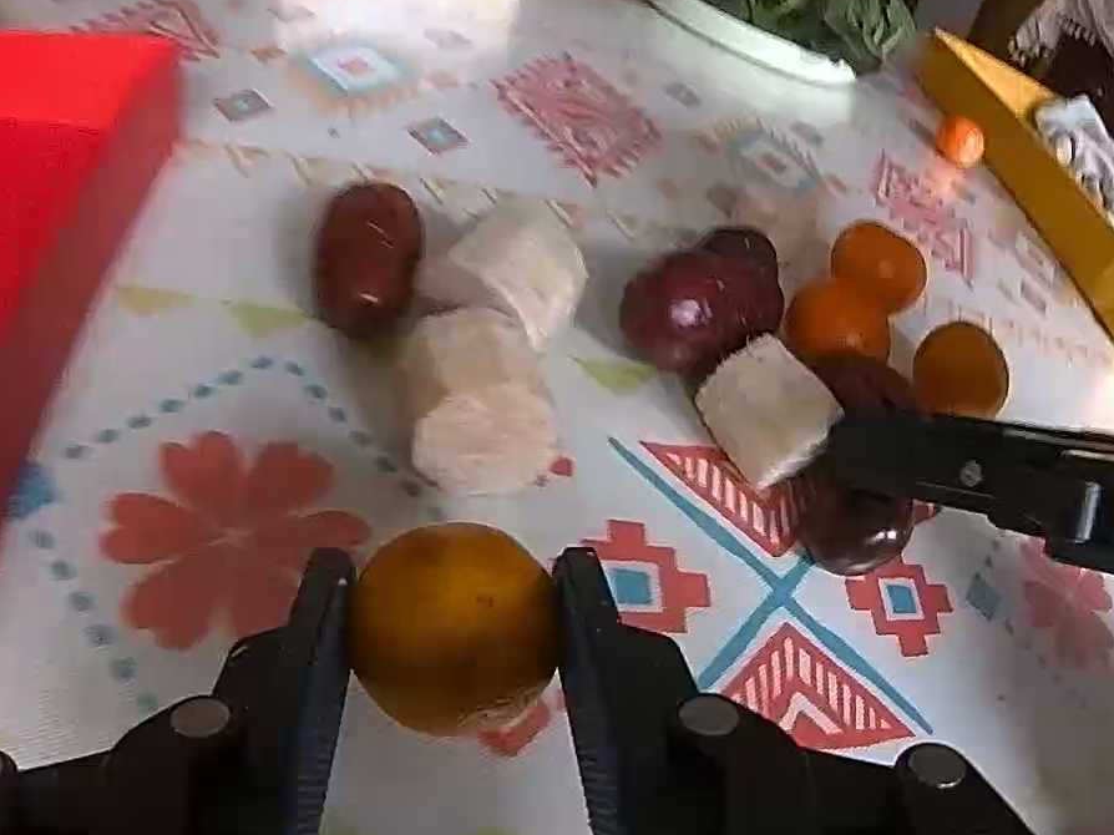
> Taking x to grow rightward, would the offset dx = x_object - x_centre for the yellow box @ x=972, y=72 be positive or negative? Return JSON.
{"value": "positive"}
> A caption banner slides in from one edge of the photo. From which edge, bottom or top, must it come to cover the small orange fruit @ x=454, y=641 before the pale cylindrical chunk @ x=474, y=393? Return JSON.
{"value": "bottom"}
